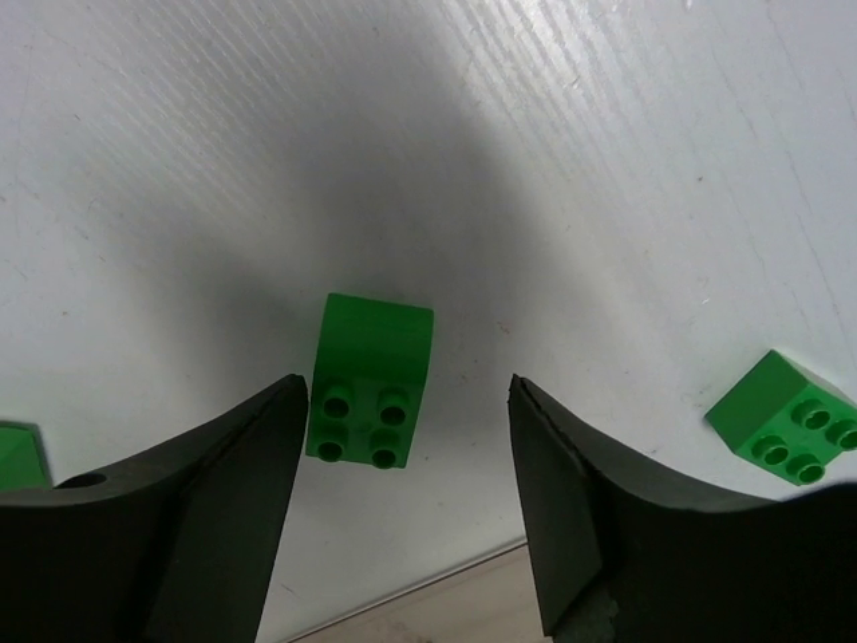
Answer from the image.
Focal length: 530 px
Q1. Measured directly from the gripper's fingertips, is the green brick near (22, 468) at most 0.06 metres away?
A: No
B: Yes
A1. A

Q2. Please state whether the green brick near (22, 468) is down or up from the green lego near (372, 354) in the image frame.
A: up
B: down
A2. B

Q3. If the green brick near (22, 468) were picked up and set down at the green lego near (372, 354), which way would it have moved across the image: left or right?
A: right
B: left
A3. A

